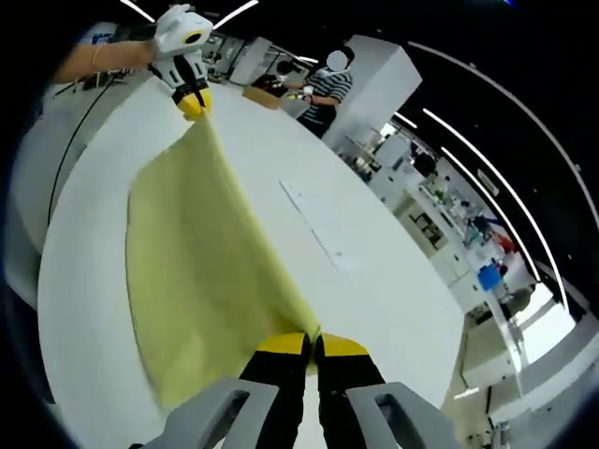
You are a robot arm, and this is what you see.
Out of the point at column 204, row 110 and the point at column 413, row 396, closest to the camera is the point at column 413, row 396.
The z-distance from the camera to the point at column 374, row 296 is 41.8 cm.
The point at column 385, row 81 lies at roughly 197.4 cm from the camera.
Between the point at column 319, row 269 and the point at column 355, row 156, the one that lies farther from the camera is the point at column 355, row 156.
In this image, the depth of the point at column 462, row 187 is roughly 472.8 cm.
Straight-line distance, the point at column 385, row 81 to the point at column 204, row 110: 297.9 cm.
